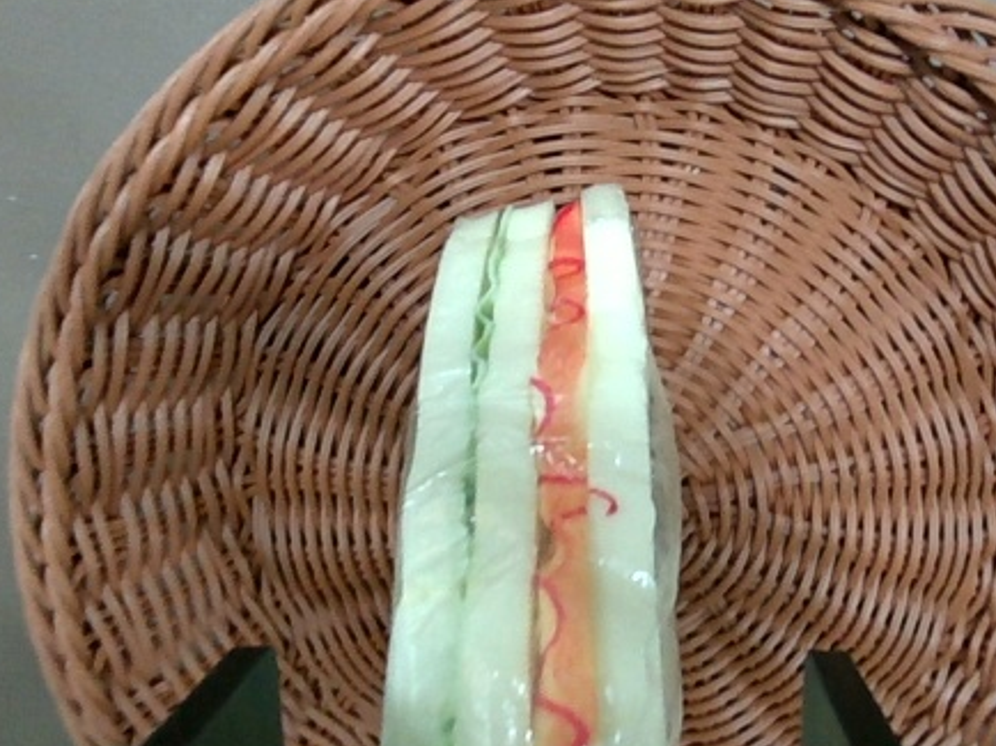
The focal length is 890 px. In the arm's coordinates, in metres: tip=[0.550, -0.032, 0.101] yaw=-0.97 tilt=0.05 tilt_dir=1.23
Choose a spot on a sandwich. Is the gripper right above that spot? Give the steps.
Sandwich: pixel (542, 574)
Spot straight below the gripper: (548, 664)
Gap right in the picture ~ -0.001 m
Gap up in the picture ~ 0.018 m
Picture right, in the arm's axes = (cos(yaw), sin(yaw)) = (cos(-0.97), sin(-0.97)) = (0.565, -0.825)
Picture up, in the arm's axes = (-sin(yaw), cos(yaw)) = (0.825, 0.565)
Move = gap right * picture right + gap up * picture up = -0.001 * (0.565, -0.825) + 0.018 * (0.825, 0.565) = (0.014, 0.011) m
Goal = tip + move = (0.550, -0.032) + (0.014, 0.011) = (0.564, -0.021) m
Distance to move = sqrt(0.014**2 + 0.011**2) = 0.018 m
Lined up (within 0.02 m)? 0.018 < 0.02, so yes
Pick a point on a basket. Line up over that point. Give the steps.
Basket: pixel (955, 274)
Spot straight below the gripper: (548, 664)
Gap right in the picture ~ 0.104 m
Gap up in the picture ~ 0.070 m
Picture right, in the arm's axes = (cos(yaw), sin(yaw)) = (cos(-0.97), sin(-0.97)) = (0.565, -0.825)
Picture up, in the arm's axes = (-sin(yaw), cos(yaw)) = (0.825, 0.565)
Move = gap right * picture right + gap up * picture up = 0.104 * (0.565, -0.825) + 0.070 * (0.825, 0.565) = (0.117, -0.046) m
Goal = tip + move = (0.550, -0.032) + (0.117, -0.046) = (0.667, -0.078) m
Distance to move = sqrt(0.117**2 + (-0.046)**2) = 0.126 m
Lined up to begin with (within 0.02 m)? 0.126 >= 0.02, so no
